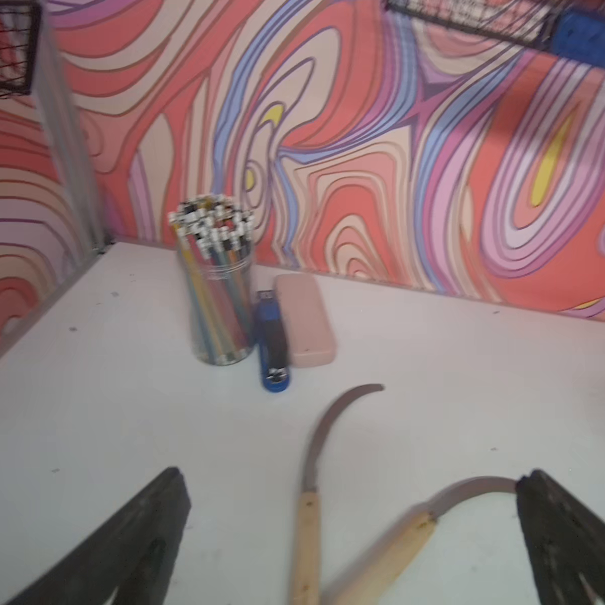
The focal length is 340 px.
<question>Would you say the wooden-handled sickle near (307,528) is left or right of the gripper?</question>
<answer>Left</answer>
